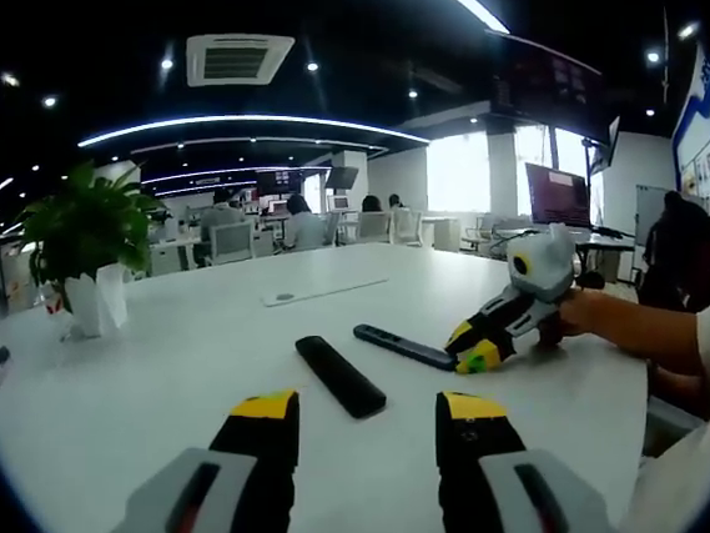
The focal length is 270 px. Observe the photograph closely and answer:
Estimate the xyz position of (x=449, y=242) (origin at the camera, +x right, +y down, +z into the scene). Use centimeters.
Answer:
(172.3, -44.4, 455.9)

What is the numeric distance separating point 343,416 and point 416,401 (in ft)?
0.224

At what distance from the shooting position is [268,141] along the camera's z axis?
505.8 centimetres

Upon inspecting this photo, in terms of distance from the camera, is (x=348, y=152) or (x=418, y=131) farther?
(x=348, y=152)

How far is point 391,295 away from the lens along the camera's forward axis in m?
0.525

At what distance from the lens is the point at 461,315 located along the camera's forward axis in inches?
15.80

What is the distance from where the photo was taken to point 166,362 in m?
0.272

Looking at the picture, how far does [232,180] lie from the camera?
5.871m

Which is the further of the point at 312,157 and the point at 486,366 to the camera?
the point at 312,157

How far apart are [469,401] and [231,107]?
178.55 inches

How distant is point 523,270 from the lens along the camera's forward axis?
25.3 centimetres

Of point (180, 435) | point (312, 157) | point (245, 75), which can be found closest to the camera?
point (180, 435)

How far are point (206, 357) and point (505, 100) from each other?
104.9 centimetres

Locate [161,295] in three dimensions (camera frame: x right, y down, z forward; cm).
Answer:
(-53.9, 7.2, 58.1)

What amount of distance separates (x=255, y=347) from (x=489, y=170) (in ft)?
17.267

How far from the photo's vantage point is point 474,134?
445.7cm

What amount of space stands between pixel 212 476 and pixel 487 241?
16.194 feet

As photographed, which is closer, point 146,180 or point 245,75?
point 245,75

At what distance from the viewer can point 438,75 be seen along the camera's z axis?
9.180 feet

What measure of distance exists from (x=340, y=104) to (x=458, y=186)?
2.866m

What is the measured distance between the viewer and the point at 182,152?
4.603 metres

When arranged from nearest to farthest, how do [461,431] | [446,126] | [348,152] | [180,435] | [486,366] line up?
[461,431]
[180,435]
[486,366]
[446,126]
[348,152]

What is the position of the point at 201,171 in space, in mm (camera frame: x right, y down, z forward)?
(-3906, -2455, 5552)
